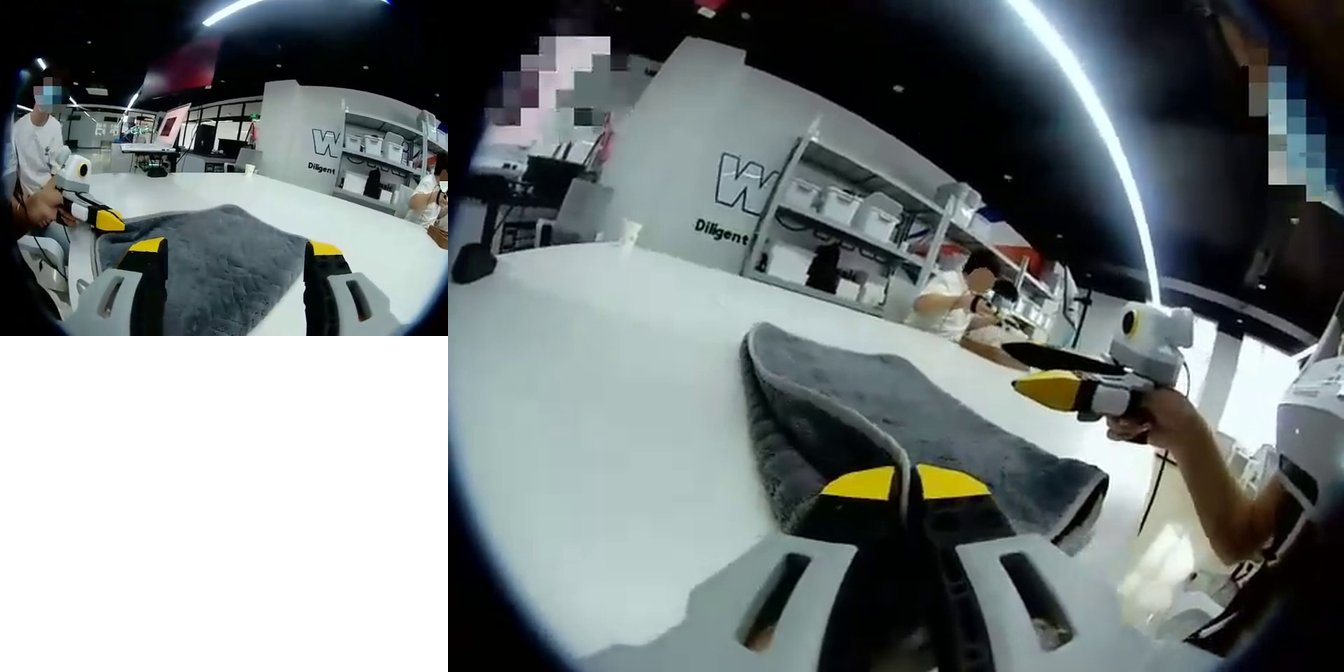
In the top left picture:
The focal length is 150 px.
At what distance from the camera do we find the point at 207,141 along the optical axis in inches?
121.07

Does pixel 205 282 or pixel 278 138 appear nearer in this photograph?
pixel 205 282

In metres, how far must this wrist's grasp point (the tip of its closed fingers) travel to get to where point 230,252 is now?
0.11

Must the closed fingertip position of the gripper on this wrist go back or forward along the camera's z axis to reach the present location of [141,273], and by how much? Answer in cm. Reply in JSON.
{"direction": "back", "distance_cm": 7.0}

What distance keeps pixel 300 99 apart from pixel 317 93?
47.2cm

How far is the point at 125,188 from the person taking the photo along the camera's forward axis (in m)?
0.41

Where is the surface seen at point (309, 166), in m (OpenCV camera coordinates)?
(1.651, -0.155, 2.783)

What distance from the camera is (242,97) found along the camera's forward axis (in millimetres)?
4354

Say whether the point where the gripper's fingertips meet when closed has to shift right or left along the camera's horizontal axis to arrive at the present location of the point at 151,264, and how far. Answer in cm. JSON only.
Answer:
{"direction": "left", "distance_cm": 5.9}

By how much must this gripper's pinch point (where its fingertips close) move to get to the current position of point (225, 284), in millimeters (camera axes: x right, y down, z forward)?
(-17, 82, 17)

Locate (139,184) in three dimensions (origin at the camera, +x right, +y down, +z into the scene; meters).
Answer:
(-0.342, 0.041, 0.479)

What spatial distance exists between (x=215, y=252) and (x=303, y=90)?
3680mm

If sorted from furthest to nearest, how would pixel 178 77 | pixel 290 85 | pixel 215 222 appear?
1. pixel 290 85
2. pixel 178 77
3. pixel 215 222

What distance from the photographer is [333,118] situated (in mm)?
2393

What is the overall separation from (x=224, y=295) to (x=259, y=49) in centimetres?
325.8

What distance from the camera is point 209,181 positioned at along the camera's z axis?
731 mm

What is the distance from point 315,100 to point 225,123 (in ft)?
10.05

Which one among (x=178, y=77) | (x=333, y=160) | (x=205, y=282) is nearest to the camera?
(x=205, y=282)

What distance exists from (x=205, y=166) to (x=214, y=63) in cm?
206.6

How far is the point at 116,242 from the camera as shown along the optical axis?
0.16 meters

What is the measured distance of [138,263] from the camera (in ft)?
0.21

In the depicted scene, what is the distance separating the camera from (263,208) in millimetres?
474

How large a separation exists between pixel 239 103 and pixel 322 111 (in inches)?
109.15

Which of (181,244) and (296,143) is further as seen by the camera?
(296,143)

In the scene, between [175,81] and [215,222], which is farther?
[175,81]

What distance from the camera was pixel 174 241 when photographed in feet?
0.71

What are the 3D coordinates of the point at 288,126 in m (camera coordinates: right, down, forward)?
(1.269, -1.029, 2.913)
